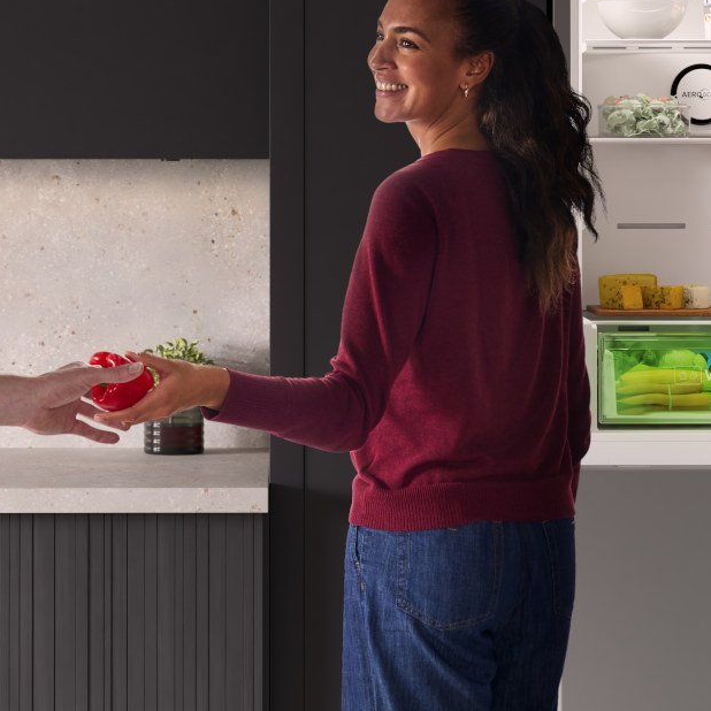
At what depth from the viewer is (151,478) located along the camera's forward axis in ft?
10.6

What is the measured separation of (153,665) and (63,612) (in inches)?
6.5

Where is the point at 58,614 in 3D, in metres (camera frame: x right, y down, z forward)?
(-0.47, 0.41, 3.12)

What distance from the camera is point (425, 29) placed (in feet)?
8.59

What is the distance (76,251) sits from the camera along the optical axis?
3.88m

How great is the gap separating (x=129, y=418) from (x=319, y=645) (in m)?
0.82

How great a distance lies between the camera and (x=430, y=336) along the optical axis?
8.27ft

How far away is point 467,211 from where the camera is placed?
2.52 metres

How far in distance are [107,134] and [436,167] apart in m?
1.01

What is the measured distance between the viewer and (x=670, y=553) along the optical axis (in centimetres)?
312

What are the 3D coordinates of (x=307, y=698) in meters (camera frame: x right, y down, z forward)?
(-0.08, 0.55, 3.18)

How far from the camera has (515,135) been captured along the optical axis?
2575 mm

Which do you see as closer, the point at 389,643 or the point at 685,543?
the point at 389,643

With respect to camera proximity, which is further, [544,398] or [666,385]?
[666,385]

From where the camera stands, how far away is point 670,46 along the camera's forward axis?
10.6ft

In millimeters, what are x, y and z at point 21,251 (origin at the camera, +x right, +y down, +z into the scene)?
(-652, -203, 3883)

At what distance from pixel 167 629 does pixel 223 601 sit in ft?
0.33

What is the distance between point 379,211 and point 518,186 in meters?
0.18

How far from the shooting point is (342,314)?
2972 millimetres

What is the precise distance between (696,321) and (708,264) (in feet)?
0.80

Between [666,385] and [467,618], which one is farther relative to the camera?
[666,385]
